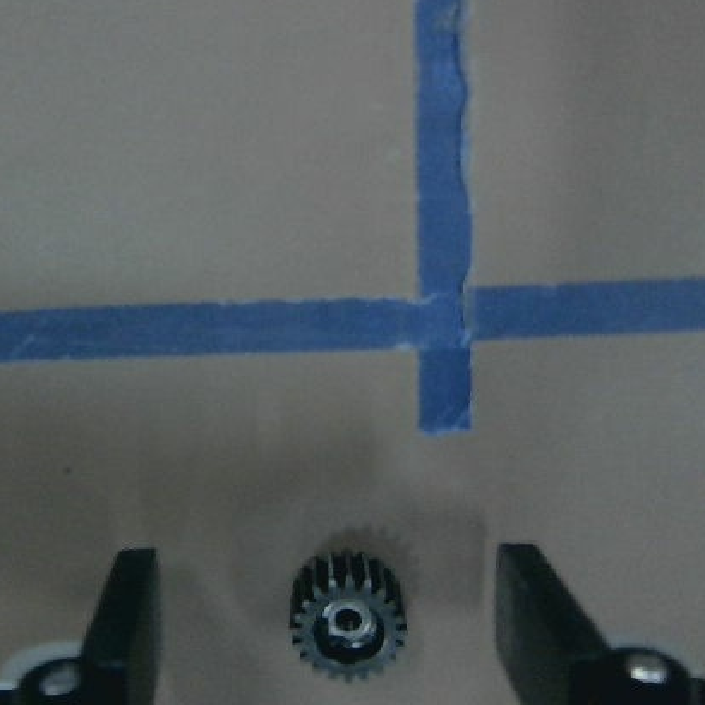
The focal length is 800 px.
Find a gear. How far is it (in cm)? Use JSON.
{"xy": [349, 628], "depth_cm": 15.3}
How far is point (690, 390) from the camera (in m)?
0.148
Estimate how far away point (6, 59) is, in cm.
14.1
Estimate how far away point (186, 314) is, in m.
0.148
